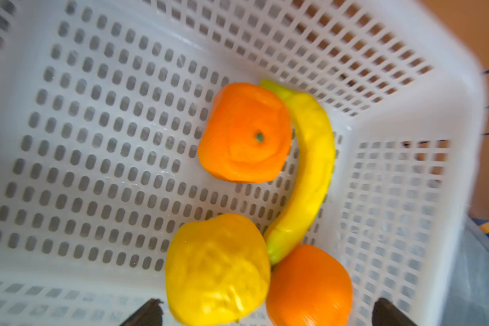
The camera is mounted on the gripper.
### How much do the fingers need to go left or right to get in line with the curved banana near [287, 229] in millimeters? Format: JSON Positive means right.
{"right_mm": 19}

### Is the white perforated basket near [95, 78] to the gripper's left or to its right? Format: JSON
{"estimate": "left"}

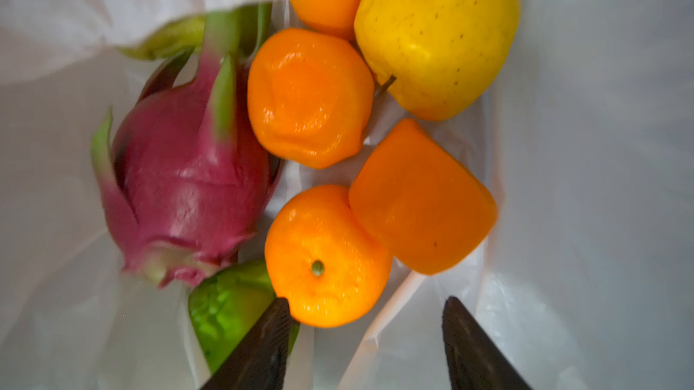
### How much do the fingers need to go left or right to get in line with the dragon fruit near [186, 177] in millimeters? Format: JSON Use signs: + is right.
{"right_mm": -87}

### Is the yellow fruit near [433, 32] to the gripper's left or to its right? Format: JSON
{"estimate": "right"}

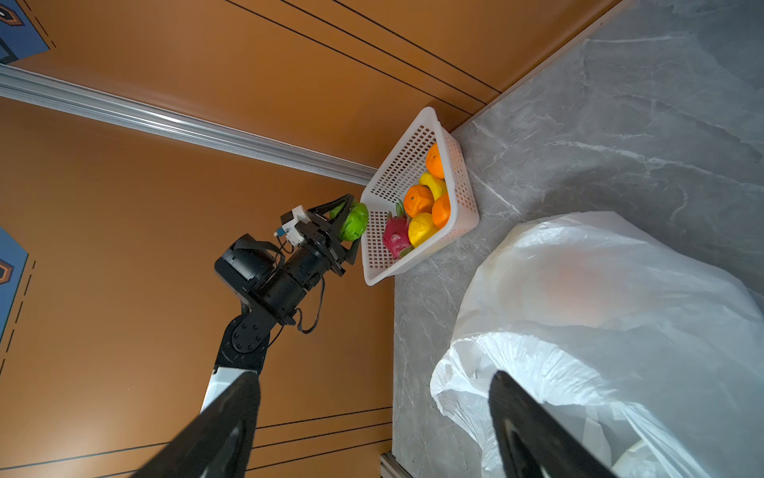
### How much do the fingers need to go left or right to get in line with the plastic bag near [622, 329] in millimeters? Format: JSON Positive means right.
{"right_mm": 200}

